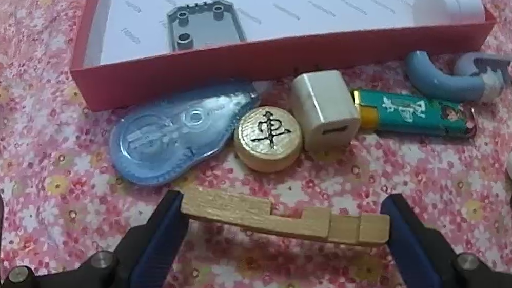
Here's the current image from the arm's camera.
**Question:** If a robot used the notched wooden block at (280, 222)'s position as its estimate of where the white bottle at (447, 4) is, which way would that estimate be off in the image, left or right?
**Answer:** left

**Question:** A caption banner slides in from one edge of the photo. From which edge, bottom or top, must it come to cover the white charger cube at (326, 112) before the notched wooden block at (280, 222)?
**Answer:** top

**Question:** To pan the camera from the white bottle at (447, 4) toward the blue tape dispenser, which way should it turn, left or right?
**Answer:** left

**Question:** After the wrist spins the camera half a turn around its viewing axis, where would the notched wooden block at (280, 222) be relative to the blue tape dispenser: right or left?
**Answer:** left

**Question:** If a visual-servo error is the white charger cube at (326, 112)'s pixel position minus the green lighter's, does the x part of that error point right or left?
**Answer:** left

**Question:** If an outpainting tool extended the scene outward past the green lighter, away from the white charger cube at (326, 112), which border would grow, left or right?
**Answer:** right

